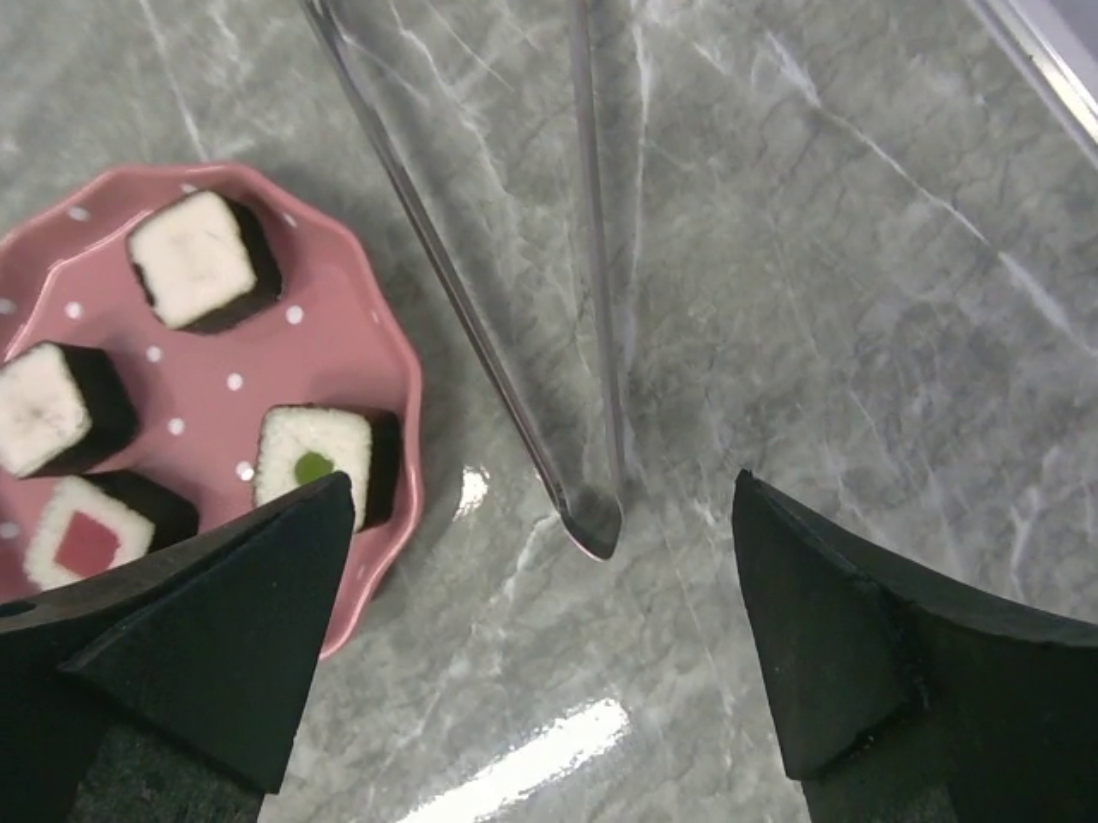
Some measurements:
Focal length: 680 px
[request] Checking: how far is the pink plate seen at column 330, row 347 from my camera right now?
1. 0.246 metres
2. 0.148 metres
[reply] 1
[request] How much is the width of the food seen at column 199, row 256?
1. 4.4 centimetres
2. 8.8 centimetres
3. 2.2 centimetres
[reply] 1
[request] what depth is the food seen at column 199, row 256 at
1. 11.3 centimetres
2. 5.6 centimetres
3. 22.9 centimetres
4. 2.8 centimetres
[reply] 3
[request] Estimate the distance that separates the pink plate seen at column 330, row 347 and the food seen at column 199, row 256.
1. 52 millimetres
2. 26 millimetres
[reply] 1
